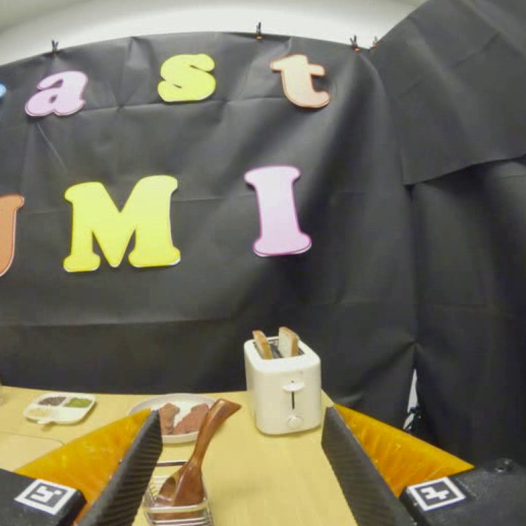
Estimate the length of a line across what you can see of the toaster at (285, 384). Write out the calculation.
Physical size ~ 13.3 cm
Endpoints: (247, 388), (319, 382)
Size in the image = sqrt((319 - 247)**2 + (388 - 382)**2) = 72 px
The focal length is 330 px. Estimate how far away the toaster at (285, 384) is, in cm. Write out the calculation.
Depth = focal length * physical size / size in the image = 330 * 13.3 / 72 = 61.0 cm
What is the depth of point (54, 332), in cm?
93.2
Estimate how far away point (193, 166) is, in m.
0.988
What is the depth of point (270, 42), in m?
0.983
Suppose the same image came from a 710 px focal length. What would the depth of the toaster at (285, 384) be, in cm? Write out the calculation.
Depth = focal length * physical size / size in the image = 710 * 13.3 / 72 = 131.2 cm
